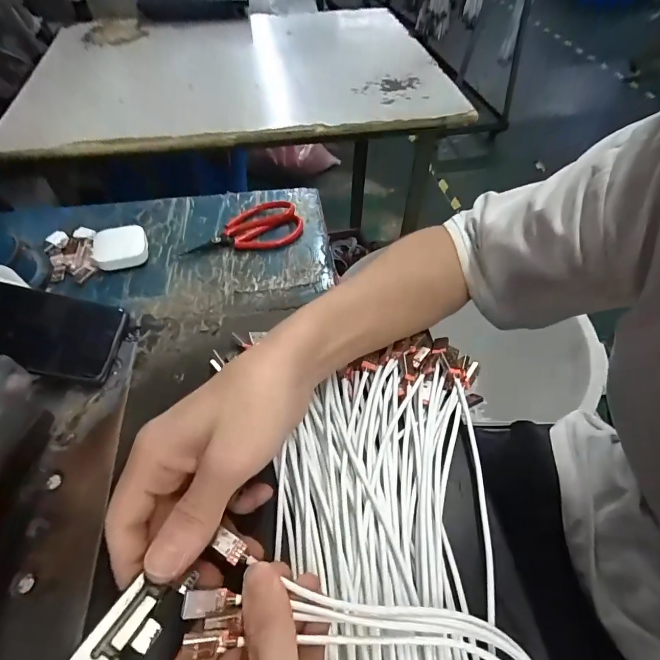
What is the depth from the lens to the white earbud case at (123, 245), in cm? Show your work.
Edges: (91, 247), (148, 247)
Actual size across the view ≈ 5.8 cm
Size in the image = 148 - 91 = 57 px
Focal length ≈ 400 px
Distance from the camera = focal length · actual size / size in the image = 400 · 5.8 / 57 = 40.7 cm
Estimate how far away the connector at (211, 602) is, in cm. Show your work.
Edges: (182, 606), (240, 602)
Actual size across the view ≈ 2.9 cm
Size in the image = √((240 - 182)² + (606 - 602)²) = 58 px
Distance from the camera = focal length · actual size / size in the image = 400 · 2.9 / 58 = 20.0 cm
